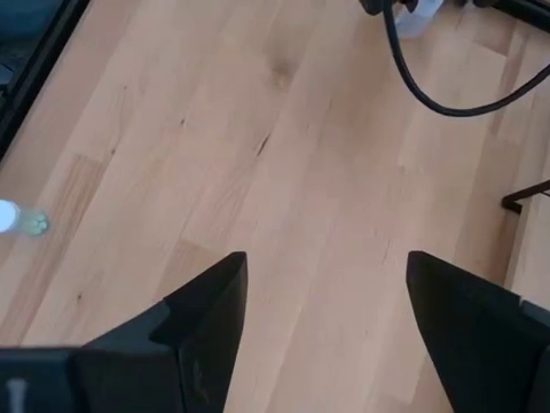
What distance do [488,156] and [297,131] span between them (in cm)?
23.0

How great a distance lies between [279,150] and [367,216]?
0.119 meters

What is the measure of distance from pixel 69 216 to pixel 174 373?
14.41 inches

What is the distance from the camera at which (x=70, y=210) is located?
14.79 inches

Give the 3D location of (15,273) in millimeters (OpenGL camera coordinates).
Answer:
(-248, -64, -362)

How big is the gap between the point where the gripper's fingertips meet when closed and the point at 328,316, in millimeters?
292

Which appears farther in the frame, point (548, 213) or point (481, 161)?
point (481, 161)

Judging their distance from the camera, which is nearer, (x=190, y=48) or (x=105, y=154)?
(x=105, y=154)

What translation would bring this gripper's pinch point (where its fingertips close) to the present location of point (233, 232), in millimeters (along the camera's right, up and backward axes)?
(-57, -9, -278)

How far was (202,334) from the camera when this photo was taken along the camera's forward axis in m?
0.072

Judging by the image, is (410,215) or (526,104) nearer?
(410,215)

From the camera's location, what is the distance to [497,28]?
1.500 ft

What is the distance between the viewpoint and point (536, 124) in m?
0.442

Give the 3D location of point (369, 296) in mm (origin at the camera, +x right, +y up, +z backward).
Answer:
(100, -95, -390)

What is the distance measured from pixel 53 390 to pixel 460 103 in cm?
48.9

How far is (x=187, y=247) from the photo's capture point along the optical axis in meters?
0.380

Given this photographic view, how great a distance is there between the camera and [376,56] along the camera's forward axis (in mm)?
434

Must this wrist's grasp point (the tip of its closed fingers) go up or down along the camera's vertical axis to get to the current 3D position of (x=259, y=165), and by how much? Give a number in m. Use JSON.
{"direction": "up", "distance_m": 0.061}

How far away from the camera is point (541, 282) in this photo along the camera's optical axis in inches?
14.31

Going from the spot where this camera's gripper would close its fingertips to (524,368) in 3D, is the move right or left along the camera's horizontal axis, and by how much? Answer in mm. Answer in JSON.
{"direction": "right", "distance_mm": 26}

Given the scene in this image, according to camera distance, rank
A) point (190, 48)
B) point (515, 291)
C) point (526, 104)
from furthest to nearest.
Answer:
point (526, 104) → point (190, 48) → point (515, 291)

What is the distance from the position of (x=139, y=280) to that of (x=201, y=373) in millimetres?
324

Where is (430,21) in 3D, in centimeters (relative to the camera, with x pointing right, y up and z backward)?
(19.3, 22.9, -44.9)

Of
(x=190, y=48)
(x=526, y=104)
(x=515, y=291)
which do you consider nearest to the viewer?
(x=515, y=291)

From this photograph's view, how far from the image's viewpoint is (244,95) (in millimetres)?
410

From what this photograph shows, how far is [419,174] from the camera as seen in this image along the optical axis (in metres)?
0.416

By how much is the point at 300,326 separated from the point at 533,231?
0.259 m
